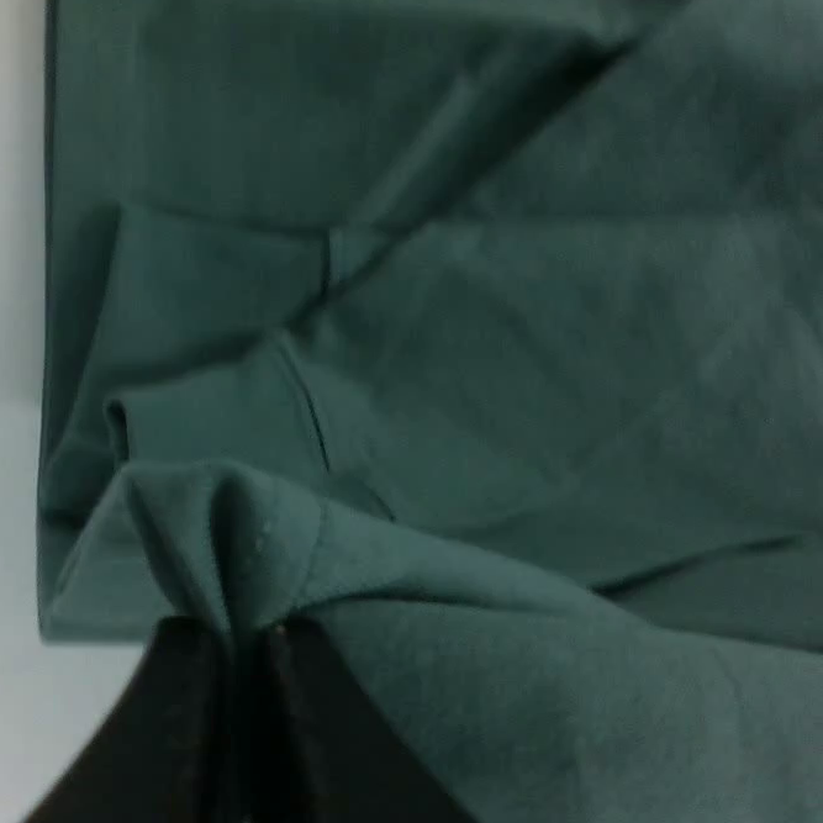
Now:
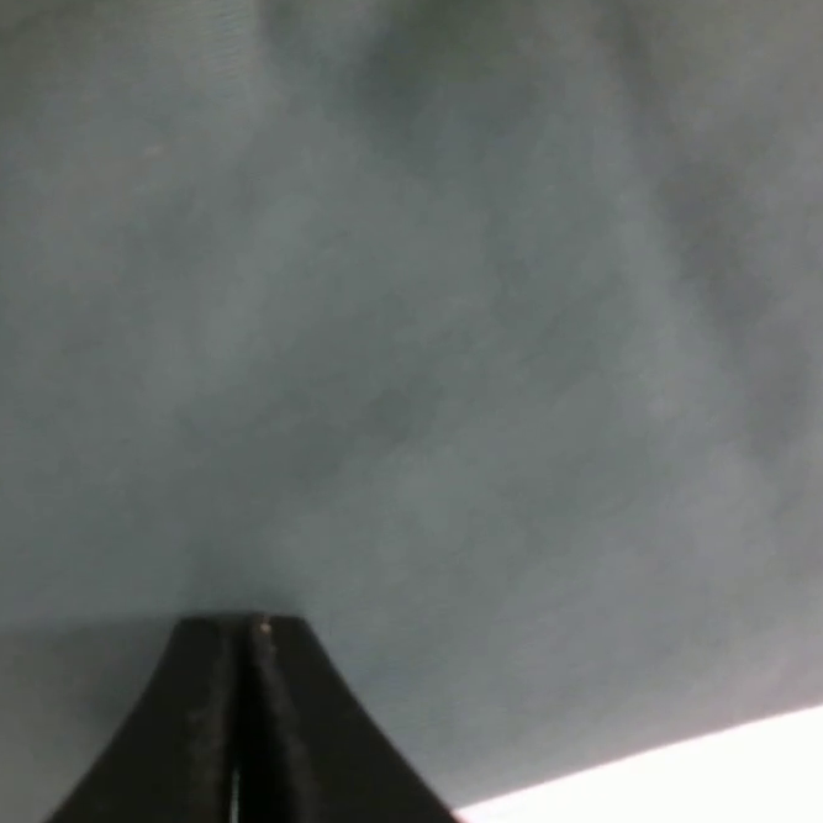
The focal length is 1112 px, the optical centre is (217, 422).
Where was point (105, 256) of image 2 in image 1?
out of view
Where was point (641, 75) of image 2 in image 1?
out of view
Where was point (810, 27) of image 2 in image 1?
out of view
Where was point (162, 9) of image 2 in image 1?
out of view
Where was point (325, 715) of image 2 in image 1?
on the gripper
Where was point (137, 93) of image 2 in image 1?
out of view
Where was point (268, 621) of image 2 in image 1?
on the gripper
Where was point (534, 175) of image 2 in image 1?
out of view
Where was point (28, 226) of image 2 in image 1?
out of view
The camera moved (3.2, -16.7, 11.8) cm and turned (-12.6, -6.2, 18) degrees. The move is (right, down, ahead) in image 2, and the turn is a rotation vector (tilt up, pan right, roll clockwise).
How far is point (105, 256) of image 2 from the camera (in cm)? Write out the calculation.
Match in image 1: out of view, so can't triangulate
Depth ≈ 11.5 cm
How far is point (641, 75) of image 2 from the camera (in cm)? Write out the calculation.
Match in image 1: out of view, so can't triangulate
Depth ≈ 11.1 cm
